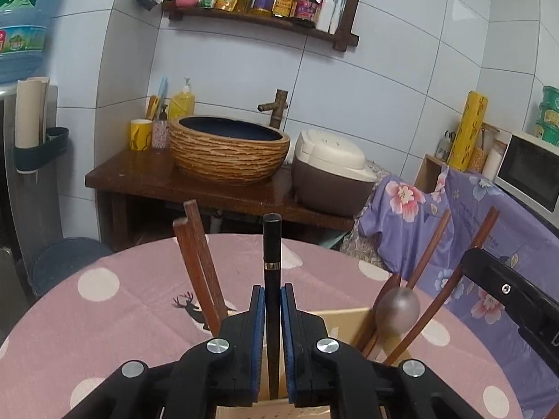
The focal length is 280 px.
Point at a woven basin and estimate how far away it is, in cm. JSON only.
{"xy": [223, 150], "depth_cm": 68.9}
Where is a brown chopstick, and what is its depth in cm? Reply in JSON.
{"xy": [491, 217], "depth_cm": 12.9}
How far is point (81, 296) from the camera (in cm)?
31.7
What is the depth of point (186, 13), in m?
0.784
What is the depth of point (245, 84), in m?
0.989
